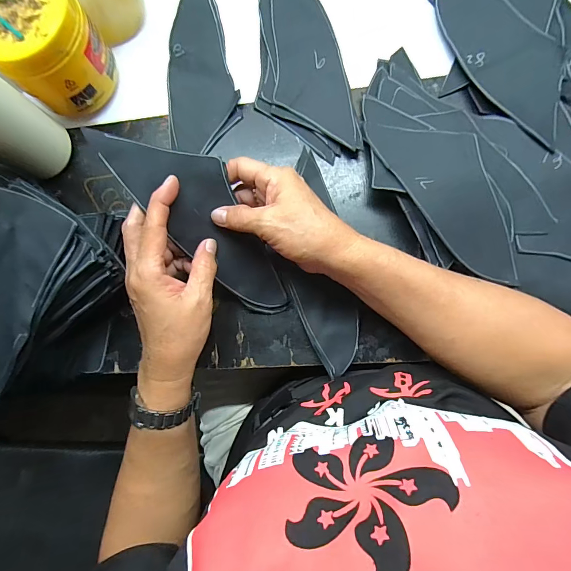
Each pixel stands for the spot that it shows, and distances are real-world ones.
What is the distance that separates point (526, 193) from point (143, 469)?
406 millimetres

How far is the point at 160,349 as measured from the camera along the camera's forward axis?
10.52 inches

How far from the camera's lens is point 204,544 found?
18.9cm

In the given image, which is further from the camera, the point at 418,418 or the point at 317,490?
the point at 418,418

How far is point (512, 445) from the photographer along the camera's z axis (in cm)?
19.5

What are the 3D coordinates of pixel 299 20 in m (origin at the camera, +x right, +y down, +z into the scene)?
(0.013, -0.267, 0.357)

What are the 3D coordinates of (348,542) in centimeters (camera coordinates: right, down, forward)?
(3.2, 13.2, 17.3)

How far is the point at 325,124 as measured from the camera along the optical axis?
35.1 centimetres

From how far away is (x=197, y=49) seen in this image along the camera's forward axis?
14.35 inches

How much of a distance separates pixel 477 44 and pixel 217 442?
0.521 m

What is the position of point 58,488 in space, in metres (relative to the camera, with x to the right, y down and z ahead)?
(-0.412, 0.368, 0.594)

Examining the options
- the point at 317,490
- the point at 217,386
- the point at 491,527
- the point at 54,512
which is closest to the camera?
the point at 491,527

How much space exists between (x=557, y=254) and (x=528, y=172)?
7.4 cm

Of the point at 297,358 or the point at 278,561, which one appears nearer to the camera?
the point at 278,561

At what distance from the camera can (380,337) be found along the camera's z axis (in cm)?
33.5

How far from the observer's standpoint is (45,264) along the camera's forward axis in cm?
27.1

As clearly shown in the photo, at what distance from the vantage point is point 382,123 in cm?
33.9

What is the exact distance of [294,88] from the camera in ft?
1.168

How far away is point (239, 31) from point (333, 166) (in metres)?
0.174

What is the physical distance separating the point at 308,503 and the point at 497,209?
10.94 inches

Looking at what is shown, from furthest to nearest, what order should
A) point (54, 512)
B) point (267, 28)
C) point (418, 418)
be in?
point (54, 512) > point (267, 28) > point (418, 418)

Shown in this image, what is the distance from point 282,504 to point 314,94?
1.178 ft

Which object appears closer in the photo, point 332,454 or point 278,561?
point 278,561
